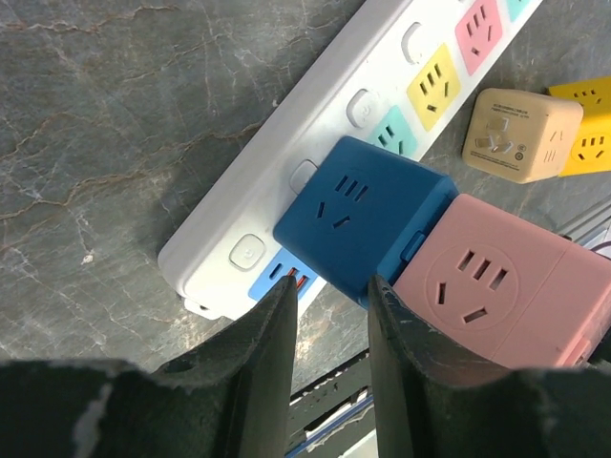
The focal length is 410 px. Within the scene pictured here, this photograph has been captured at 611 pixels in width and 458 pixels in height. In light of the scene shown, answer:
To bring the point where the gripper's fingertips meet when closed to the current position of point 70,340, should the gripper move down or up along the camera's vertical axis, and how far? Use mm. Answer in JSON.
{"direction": "down", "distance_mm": 29}

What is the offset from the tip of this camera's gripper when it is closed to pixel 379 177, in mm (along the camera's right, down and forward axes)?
(21, -40, 16)

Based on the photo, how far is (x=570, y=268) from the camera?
121mm

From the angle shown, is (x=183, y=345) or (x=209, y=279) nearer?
(x=209, y=279)

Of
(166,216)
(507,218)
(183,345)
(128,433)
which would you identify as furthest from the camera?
(183,345)

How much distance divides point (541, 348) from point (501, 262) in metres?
0.029

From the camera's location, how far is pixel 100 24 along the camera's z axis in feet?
0.475

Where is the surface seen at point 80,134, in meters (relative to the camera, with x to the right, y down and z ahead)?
(-0.081, -0.034, 0.155)

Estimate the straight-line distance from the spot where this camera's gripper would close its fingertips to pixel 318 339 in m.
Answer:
0.159

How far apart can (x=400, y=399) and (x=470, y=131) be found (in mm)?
270

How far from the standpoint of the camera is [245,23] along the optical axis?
0.568 ft

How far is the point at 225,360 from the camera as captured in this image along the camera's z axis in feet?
0.253

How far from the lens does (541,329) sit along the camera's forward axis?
11.8cm

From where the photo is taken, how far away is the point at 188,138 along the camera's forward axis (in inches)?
7.06

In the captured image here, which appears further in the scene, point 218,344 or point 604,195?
point 604,195

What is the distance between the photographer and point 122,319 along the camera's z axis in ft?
0.645

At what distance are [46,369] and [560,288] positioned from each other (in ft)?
0.426

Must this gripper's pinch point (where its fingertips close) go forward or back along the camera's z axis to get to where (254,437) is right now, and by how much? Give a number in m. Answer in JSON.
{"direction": "back", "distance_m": 0.076}

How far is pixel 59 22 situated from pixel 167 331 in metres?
0.142

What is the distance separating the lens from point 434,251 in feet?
0.478

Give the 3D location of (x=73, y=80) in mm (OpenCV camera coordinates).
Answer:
(-79, -51, 147)

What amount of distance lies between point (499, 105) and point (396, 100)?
118 mm

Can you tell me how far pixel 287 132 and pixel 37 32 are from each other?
91 millimetres

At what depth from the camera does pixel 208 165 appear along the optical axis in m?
0.190

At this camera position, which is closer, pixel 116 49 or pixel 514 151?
pixel 116 49

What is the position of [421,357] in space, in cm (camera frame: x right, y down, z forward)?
(2.2, 2.4, 7.5)

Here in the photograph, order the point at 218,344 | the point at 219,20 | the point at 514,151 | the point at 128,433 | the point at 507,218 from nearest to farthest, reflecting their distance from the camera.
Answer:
the point at 128,433 < the point at 218,344 < the point at 507,218 < the point at 219,20 < the point at 514,151
